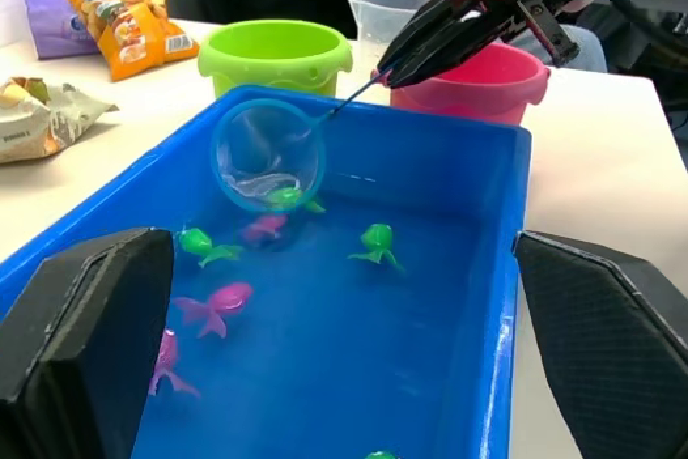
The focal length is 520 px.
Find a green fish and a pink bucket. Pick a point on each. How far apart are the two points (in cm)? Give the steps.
Green fish: pixel (376, 239), depth ≈ 30.5 cm
Pink bucket: pixel (483, 97), depth ≈ 30.3 cm
Gap across the image ≈ 10.6 cm
Depth gap = 30.5 - 30.3 = 0.2 cm
Straight-line distance = √(gap across the image² + depth gap²) = √(10.6² + 0.2²) = 10.6 cm
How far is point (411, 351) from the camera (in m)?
0.25
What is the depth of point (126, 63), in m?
0.58
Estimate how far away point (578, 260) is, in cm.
7.8
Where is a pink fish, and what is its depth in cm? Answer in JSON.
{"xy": [228, 300], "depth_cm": 27.2}
